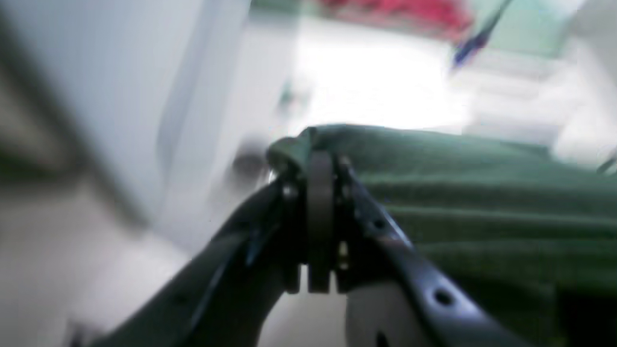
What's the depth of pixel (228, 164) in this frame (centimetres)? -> Its depth is about 50.4 cm.
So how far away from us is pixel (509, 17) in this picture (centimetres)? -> Maybe 82.9 cm.
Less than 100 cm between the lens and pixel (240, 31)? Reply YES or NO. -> YES
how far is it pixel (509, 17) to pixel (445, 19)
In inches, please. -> Roughly 8.1 in in a straight line.
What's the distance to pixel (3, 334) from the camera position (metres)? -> Somewhere near 0.321 m.
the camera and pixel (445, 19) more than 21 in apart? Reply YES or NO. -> YES
